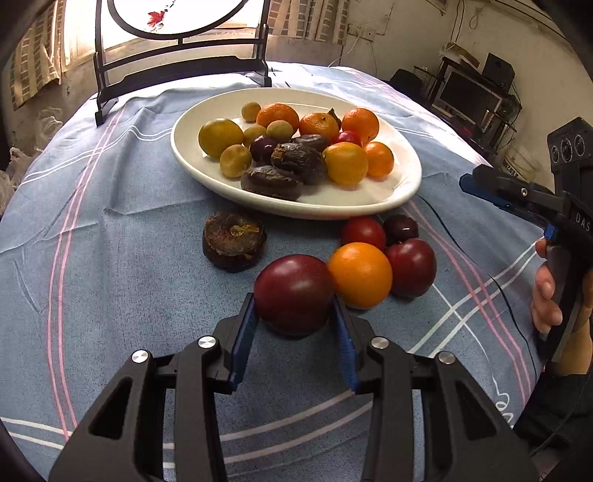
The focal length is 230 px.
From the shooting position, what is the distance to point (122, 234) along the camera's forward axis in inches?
5.24

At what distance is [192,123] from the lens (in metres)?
0.200

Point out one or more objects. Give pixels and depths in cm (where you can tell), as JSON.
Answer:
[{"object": "small dark fruit", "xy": [400, 228], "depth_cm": 15.2}, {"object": "large dark red plum", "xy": [294, 293], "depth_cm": 9.7}, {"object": "blue striped tablecloth", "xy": [111, 296], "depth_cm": 10.8}, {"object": "dark wrinkled fruit", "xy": [233, 241], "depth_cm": 13.1}, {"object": "white oval plate", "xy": [404, 185]}, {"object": "thin black cable", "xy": [444, 226]}]

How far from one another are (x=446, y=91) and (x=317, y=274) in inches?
69.99

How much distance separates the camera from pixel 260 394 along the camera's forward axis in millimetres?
97

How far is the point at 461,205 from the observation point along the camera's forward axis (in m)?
0.224

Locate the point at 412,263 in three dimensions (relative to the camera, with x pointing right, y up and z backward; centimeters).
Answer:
(7.0, -1.2, -12.2)

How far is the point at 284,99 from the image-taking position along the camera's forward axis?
275 mm

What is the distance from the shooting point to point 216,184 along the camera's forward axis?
0.132 metres

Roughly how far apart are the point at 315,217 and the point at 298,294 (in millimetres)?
60

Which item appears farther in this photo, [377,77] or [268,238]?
[377,77]

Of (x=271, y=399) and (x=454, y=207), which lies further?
(x=454, y=207)

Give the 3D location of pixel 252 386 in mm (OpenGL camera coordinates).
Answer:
(-21, -73, -99)

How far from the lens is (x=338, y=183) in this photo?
0.195 metres

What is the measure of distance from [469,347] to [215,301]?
18.0 cm

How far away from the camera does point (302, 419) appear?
91 millimetres

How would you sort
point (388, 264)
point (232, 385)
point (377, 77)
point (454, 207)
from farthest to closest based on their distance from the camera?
point (377, 77), point (454, 207), point (388, 264), point (232, 385)

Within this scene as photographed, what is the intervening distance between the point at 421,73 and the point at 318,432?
5.787ft
